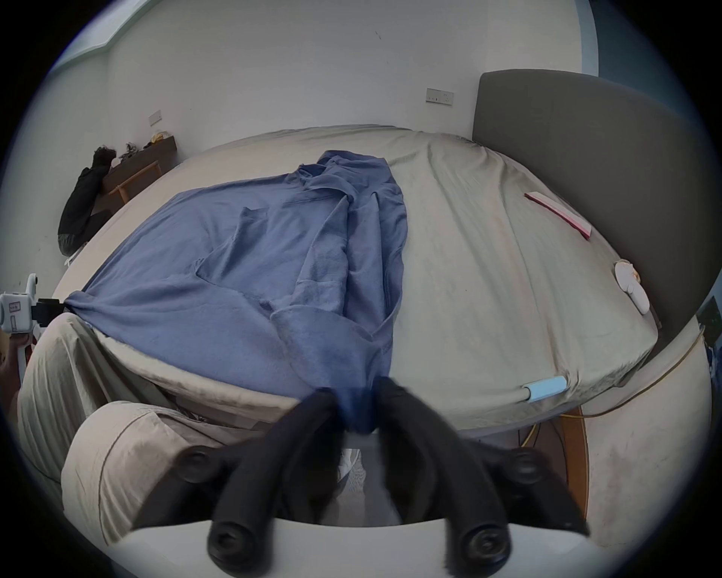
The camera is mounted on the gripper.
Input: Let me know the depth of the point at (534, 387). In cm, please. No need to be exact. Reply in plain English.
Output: From the look of it, the point at (534, 387) is 13 centimeters from the camera.
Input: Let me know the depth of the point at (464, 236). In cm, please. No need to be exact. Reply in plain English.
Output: From the look of it, the point at (464, 236) is 27 centimeters from the camera.
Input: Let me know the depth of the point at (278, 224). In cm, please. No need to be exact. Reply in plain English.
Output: From the look of it, the point at (278, 224) is 27 centimeters from the camera.
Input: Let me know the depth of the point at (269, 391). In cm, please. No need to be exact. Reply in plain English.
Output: From the look of it, the point at (269, 391) is 13 centimeters from the camera.
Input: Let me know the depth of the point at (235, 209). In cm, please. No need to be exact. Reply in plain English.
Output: From the look of it, the point at (235, 209) is 32 centimeters from the camera.
